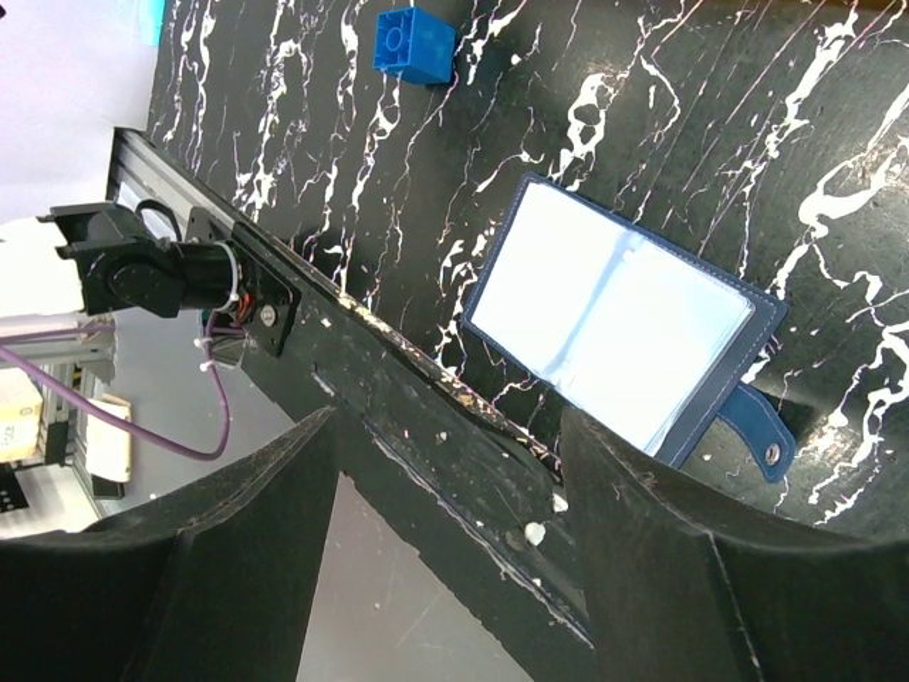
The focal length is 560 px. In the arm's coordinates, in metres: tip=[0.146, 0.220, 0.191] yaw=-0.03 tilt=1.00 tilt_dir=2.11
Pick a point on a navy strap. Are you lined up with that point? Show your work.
Navy strap: at (746, 411)
Going straight down, the gripper lands at: (668, 368)
Error right in the image ~ 0.035 m
Error up in the image ~ -0.019 m
Image right, in the arm's axes = (cos(yaw), sin(yaw)) = (cos(-0.03), sin(-0.03)) = (1.000, -0.030)
Image up, in the arm's axes = (-sin(yaw), cos(yaw)) = (0.030, 1.000)
Move = error right * image right + error up * image up = 0.035 * (1.000, -0.030) + (-0.019) * (0.030, 1.000) = (0.034, -0.020) m
Target = tip + move = (0.146, 0.220) + (0.034, -0.020) = (0.180, 0.200) m
Distance to move = sqrt(0.034**2 + (-0.020)**2) = 0.039 m
Lined up (within 0.02 m)? 0.039 >= 0.02, so no
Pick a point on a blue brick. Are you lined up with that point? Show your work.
Blue brick: at (415, 43)
Going straight down, the gripper lands at: (668, 368)
Error right in the image ~ -0.141 m
Error up in the image ~ 0.185 m
Image right, in the arm's axes = (cos(yaw), sin(yaw)) = (cos(-0.03), sin(-0.03)) = (1.000, -0.030)
Image up, in the arm's axes = (-sin(yaw), cos(yaw)) = (0.030, 1.000)
Move = error right * image right + error up * image up = -0.141 * (1.000, -0.030) + 0.185 * (0.030, 1.000) = (-0.135, 0.189) m
Target = tip + move = (0.146, 0.220) + (-0.135, 0.189) = (0.011, 0.409) m
Distance to move = sqrt((-0.135)**2 + 0.189**2) = 0.232 m
Lined up (within 0.02 m)? 0.232 >= 0.02, so no
